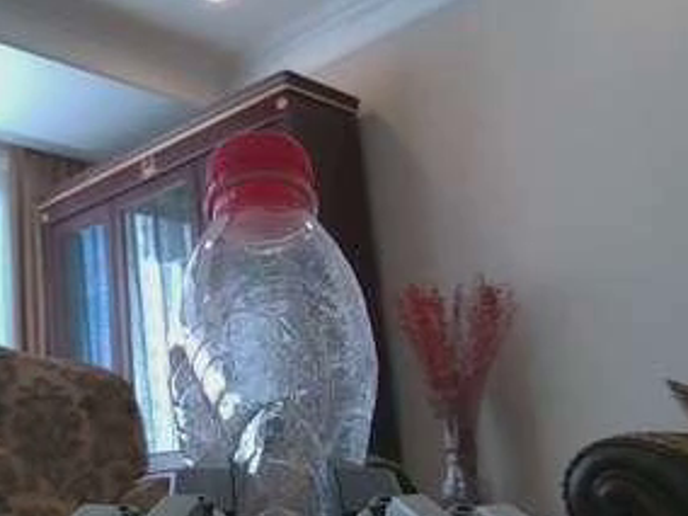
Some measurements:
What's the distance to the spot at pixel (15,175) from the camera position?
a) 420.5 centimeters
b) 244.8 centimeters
a
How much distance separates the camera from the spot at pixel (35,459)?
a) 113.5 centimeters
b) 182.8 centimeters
b
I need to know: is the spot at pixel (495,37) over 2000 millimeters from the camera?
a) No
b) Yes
b
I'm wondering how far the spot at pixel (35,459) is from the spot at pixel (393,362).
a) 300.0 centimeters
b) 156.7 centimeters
b
